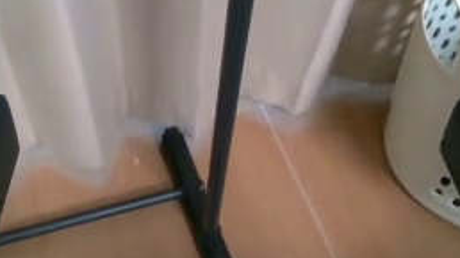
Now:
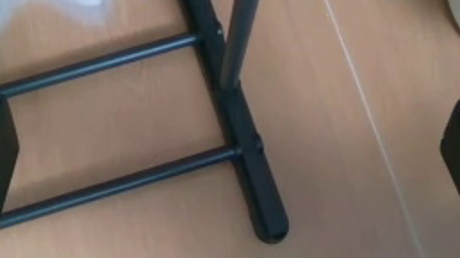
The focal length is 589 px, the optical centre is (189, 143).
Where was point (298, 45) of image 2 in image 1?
[268, 200]
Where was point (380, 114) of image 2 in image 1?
[342, 256]
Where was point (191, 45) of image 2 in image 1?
[177, 198]
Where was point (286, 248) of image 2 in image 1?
out of view
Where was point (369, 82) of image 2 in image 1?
[331, 230]
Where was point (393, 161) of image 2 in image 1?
out of view
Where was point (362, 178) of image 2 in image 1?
out of view
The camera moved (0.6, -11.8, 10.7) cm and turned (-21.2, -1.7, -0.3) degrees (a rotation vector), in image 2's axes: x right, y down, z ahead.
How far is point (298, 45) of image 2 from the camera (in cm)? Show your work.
In image 1: (268, 200)
Lens distortion: small
Corrected for the turn = (268, 200) rotated by (21.2, 1.7, 0.3) degrees = (289, -22)
Parallax in y = -22 − 45 = -67 px
Pixels from centre = -22 − 143 = -165 px
Depth = (focal length × move down − pixels from centre × move ahead) / parallax = (589 × (-11.8) − (-165) × 10.7) / (-67) = (-6950.2 − (-1765.5)) / (-67) = -5184.7 / (-67) = 77.4 cm
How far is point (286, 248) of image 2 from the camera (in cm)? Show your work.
In image 1: out of view, so can't triangulate
Depth by eye ≈ 71.1 cm
